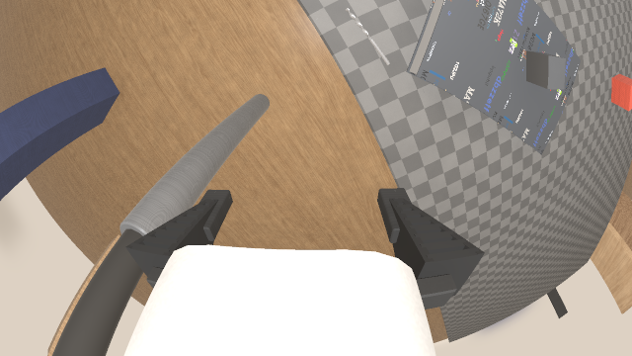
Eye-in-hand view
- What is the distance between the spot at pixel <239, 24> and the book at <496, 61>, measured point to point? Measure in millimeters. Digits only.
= 997
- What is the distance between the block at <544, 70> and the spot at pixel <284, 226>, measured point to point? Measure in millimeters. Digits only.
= 1413
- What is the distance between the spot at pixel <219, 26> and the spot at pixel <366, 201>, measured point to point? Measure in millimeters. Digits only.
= 1173
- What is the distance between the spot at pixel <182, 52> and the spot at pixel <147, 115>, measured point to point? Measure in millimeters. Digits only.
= 432
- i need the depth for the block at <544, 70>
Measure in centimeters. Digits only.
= 10.6
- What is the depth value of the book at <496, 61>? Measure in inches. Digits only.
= 5.2
